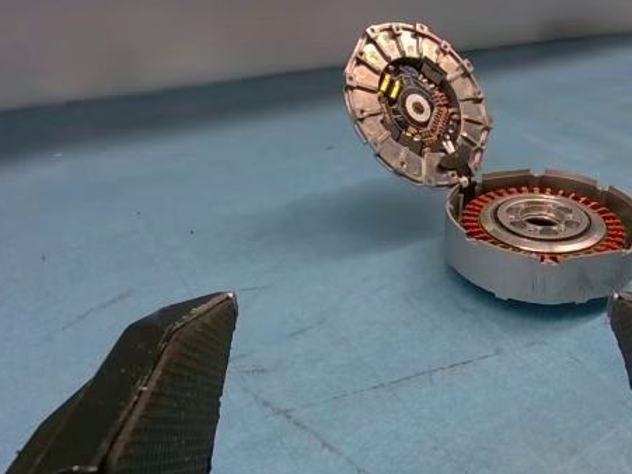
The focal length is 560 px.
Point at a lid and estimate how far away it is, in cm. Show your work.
Position in the image: (414, 101)
Edge pixels: (351, 57), (482, 153)
Size in the image = sqrt((482 - 351)^2 + (153 - 57)^2) = 162 px
True size: about 8.8 cm
Depth = focal length * true size / size in the image = 560 * 8.8 / 162 = 30.4 cm
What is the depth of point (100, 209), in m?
0.345
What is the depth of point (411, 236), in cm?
31.5
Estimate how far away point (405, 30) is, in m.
0.294
